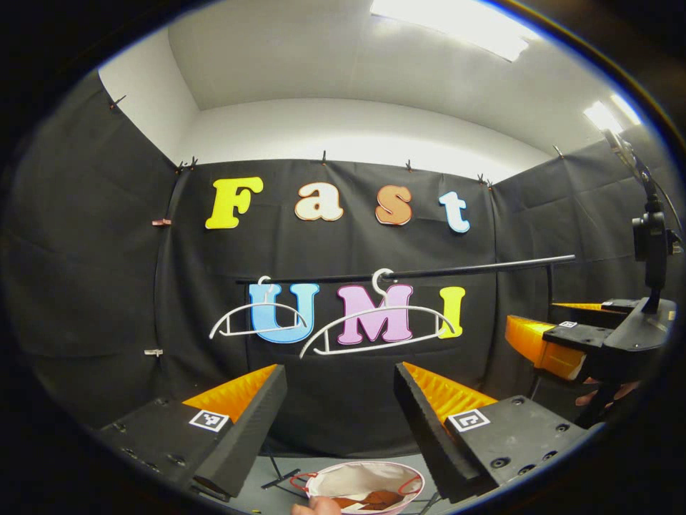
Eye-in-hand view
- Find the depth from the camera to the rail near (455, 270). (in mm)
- About 426 millimetres from the camera.
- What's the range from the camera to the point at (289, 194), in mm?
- Looks like 1155 millimetres.
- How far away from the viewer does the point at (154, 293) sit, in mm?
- Looks like 804 millimetres.
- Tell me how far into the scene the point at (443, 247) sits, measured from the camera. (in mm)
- 1168 millimetres or so.
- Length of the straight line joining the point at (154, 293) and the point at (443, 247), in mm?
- About 1519 millimetres, straight-line.
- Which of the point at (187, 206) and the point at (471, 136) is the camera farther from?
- the point at (471, 136)
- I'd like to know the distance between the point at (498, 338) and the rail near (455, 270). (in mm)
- Somewhere around 1010 millimetres.
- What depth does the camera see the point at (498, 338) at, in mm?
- I'd estimate 1007 millimetres.
